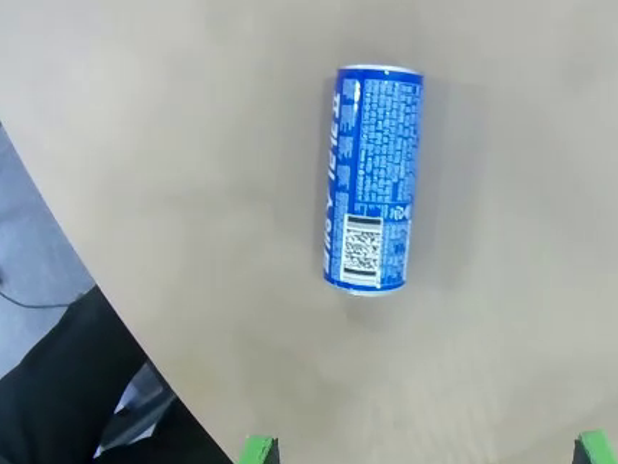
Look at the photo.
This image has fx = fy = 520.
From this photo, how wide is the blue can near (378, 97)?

In reality, the blue can near (378, 97) is 52 millimeters wide.

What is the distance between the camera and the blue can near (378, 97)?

The depth of the blue can near (378, 97) is 270 millimeters.

